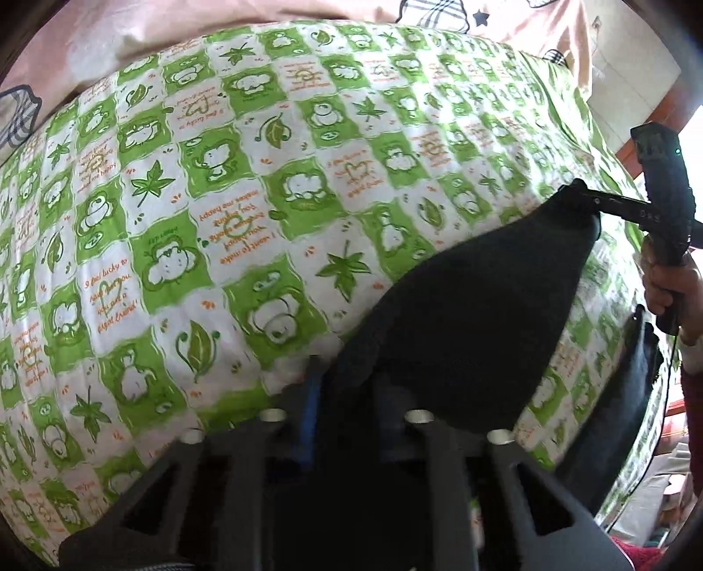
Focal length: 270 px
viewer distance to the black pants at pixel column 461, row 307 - 12.9 centimeters
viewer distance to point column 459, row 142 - 20.0 centimeters
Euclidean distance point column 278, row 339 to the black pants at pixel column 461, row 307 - 9.1 centimeters
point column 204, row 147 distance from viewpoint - 12.8 centimeters
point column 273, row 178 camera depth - 14.1 centimeters
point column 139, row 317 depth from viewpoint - 10.4 centimeters
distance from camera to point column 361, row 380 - 11.1 centimeters
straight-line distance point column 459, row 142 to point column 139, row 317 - 26.9 centimeters
